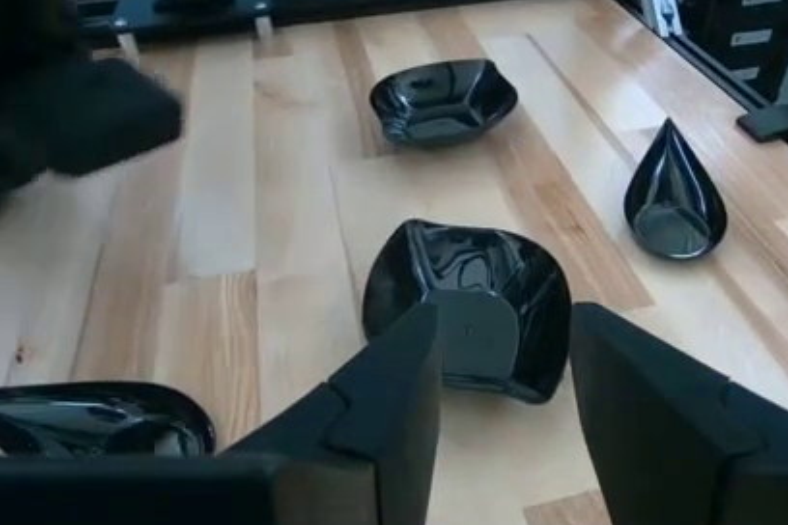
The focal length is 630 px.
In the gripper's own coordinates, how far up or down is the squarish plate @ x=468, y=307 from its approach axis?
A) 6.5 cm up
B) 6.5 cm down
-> B
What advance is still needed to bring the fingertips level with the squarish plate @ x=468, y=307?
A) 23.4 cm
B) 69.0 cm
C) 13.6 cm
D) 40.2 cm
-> C
